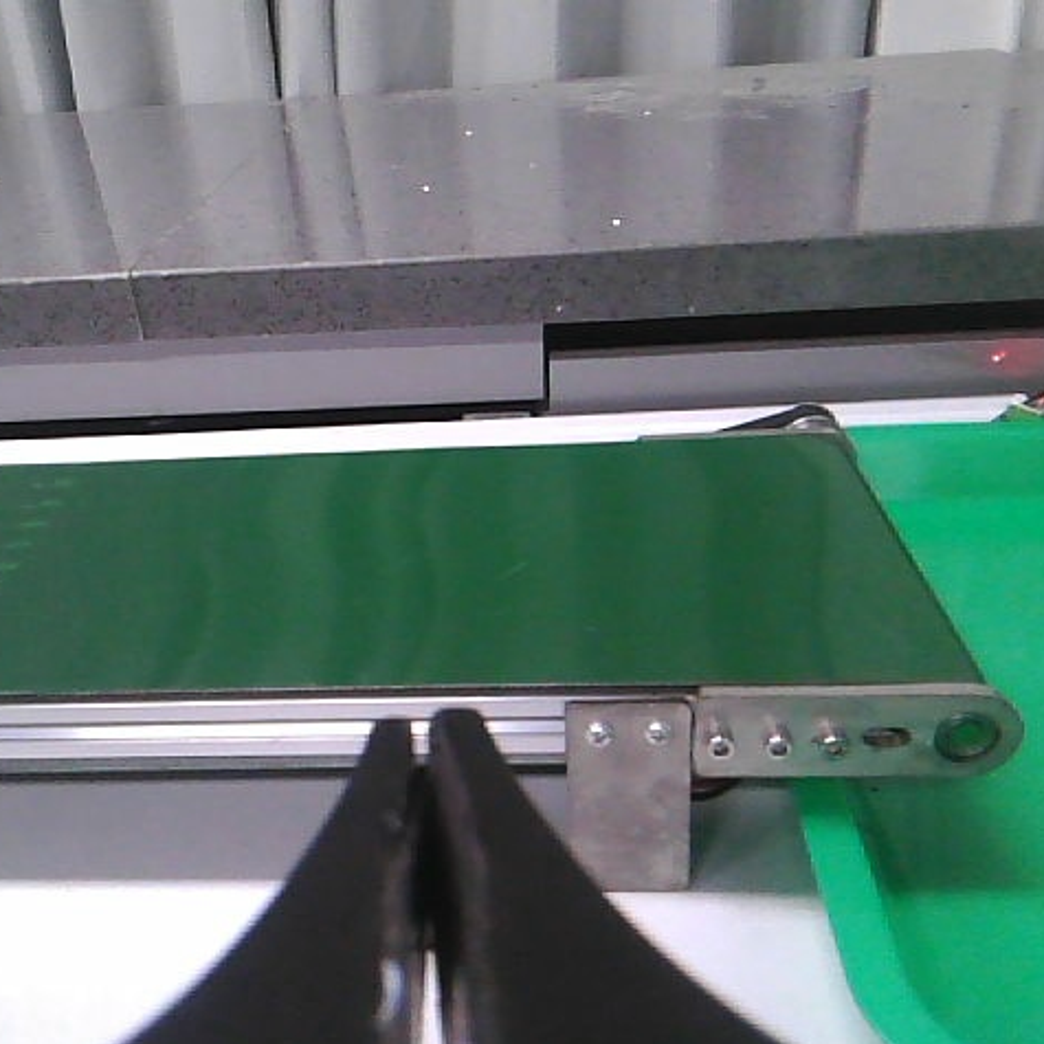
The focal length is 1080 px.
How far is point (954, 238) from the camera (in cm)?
53.4
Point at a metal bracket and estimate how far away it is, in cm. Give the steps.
Position in the image: (627, 746)
Endpoints: (570, 793), (689, 793)
Size in pixels = 689 − 570 = 119 px
True size ≈ 3.2 cm
Depth = focal length × true size / size in pixels = 1080 × 3.2 / 119 = 29.0 cm
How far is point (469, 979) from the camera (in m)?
0.070
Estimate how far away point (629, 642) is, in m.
0.307
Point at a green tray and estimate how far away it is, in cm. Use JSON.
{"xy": [974, 891], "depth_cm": 30.4}
